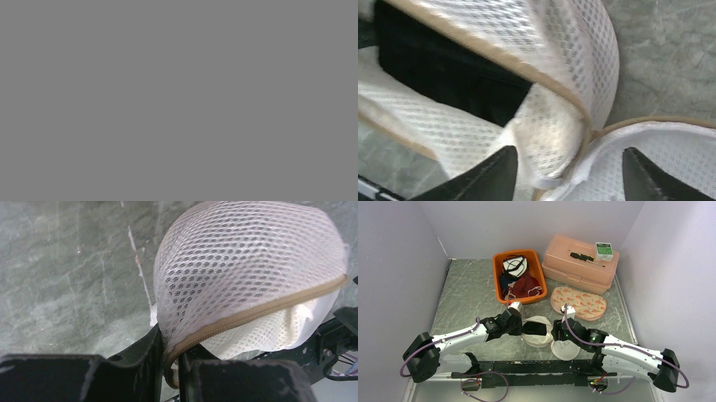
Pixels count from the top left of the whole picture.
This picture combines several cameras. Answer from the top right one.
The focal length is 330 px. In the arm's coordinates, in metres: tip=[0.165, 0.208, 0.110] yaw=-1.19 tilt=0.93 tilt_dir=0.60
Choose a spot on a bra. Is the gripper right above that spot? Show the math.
Bra: pixel (446, 69)
Going straight down, the gripper lands at: (587, 148)
Offset right in the image ~ -0.101 m
Offset up in the image ~ 0.050 m
Image right, in the arm's axes = (cos(yaw), sin(yaw)) = (cos(-1.19), sin(-1.19)) = (0.372, -0.928)
Image up, in the arm's axes = (-sin(yaw), cos(yaw)) = (0.928, 0.372)
Move = offset right * image right + offset up * image up = -0.101 * (0.372, -0.928) + 0.050 * (0.928, 0.372) = (0.009, 0.112) m
New position = tip + move = (0.165, 0.208) + (0.009, 0.112) = (0.174, 0.320) m
Length of the move = sqrt(0.009**2 + 0.112**2) = 0.112 m
Lined up (within 0.02 m)? 0.112 >= 0.02, so no
